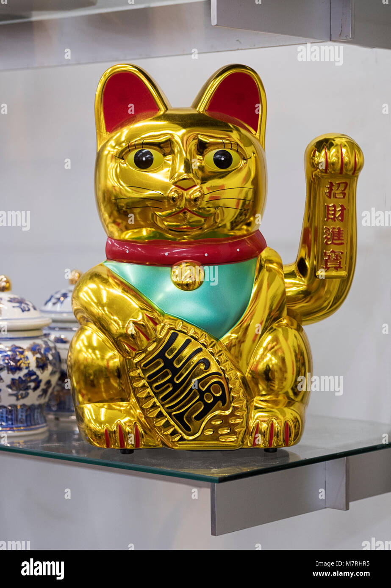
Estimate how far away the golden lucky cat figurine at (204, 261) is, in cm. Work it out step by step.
Edge pixels: (231, 64), (229, 449)
True span ≈ 26.9 cm
Span in pixels = √((231 - 229)² + (449 - 64)²) = 385 px
Focal length ≈ 1570 px
Distance = focal length × true span / span in pixels = 1570 × 26.9 / 385 = 109.7 cm
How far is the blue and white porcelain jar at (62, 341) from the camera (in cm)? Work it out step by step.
Edge pixels: (71, 271), (64, 419)
True span ≈ 12.1 cm
Span in pixels = √((71 - 64)² + (419 - 271)²) = 148 px
Distance = focal length × true span / span in pixels = 1570 × 12.1 / 148 = 128.4 cm
